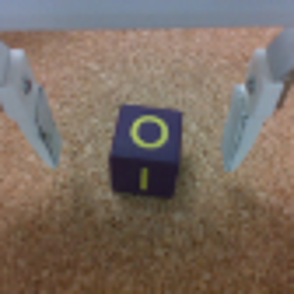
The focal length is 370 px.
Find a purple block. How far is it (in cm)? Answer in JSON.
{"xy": [148, 155], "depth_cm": 17.6}
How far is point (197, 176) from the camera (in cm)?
21.1
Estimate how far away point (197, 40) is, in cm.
28.9
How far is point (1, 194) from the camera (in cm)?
19.8
